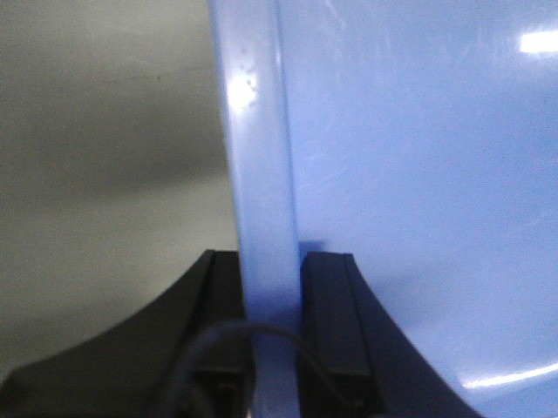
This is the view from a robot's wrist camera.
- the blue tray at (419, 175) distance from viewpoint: 13.7 cm.
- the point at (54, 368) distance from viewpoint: 6.1 cm.
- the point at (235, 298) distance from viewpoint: 9.2 cm.
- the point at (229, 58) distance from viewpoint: 7.7 cm.
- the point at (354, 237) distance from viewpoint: 13.7 cm.
